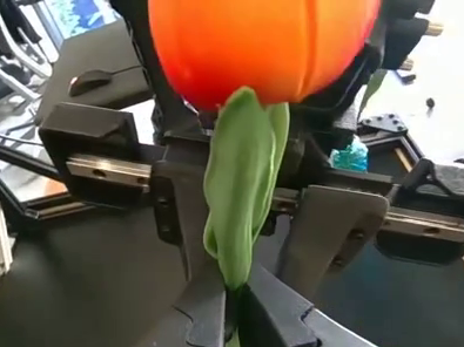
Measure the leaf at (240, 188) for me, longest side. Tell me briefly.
Roughly 1.6 inches.
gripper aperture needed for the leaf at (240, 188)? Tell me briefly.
Somewhere near 0.7 inches.
